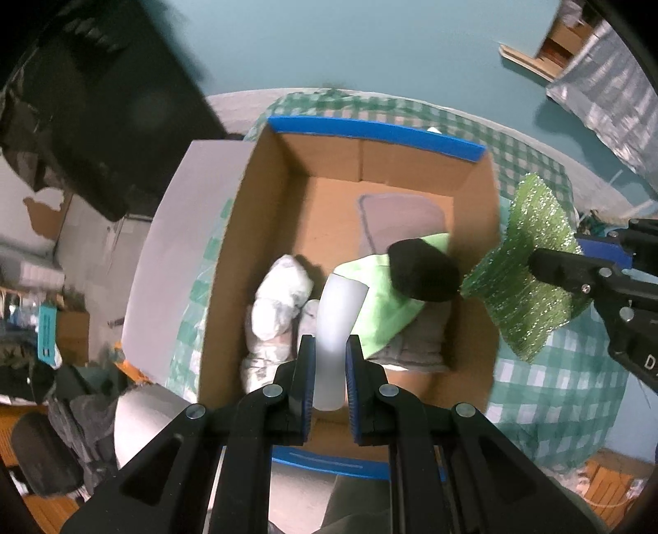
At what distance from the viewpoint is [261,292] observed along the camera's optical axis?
0.23 m

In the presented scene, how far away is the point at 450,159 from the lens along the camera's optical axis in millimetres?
216

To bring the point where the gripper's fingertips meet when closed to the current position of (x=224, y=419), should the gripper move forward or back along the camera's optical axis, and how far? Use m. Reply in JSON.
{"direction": "back", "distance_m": 0.061}

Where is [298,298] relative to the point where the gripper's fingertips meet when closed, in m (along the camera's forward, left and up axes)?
(0.109, 0.028, 0.013)

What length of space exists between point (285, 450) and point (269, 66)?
94.9 centimetres

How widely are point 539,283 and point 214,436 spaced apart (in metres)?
0.16

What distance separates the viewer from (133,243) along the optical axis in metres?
1.15

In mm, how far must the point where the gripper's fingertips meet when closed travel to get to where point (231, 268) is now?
123

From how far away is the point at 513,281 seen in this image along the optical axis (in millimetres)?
108

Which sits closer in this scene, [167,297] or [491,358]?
[491,358]

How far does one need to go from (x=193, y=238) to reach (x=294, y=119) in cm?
21.2

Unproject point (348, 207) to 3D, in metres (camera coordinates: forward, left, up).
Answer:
(0.301, -0.025, 0.085)

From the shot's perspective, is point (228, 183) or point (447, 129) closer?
point (228, 183)

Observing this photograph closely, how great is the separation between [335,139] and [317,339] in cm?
20.4

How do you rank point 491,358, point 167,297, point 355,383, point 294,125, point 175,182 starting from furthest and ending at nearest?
point 175,182 → point 167,297 → point 294,125 → point 491,358 → point 355,383

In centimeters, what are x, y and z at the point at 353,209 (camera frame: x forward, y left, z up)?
(30.0, -3.2, 8.2)

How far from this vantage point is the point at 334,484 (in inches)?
19.78

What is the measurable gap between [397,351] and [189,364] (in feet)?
0.85

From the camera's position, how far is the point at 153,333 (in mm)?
293

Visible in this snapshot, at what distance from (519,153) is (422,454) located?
98.6cm

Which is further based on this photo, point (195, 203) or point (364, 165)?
point (195, 203)

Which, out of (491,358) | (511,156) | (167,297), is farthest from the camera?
(511,156)

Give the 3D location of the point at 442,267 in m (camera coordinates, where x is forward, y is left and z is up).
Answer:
(0.191, -0.094, 0.007)

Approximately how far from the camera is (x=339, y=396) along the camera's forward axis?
4.93 inches

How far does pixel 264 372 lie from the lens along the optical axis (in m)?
0.23

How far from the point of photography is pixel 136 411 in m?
0.57

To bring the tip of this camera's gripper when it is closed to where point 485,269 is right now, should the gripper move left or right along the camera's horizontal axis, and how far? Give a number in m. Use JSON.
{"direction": "right", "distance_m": 0.081}
